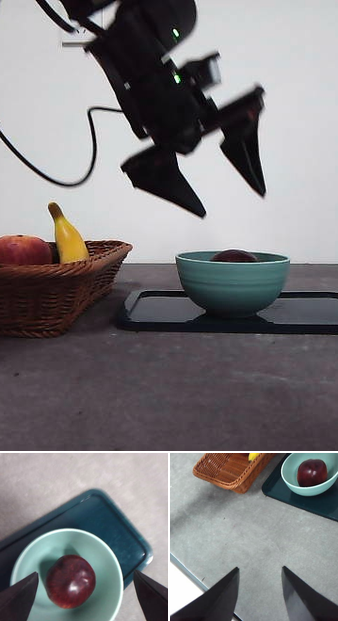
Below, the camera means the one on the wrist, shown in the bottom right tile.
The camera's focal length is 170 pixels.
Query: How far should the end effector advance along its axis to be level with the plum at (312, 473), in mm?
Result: 245 mm.
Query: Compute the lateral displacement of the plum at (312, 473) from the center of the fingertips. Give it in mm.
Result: 103 mm right.
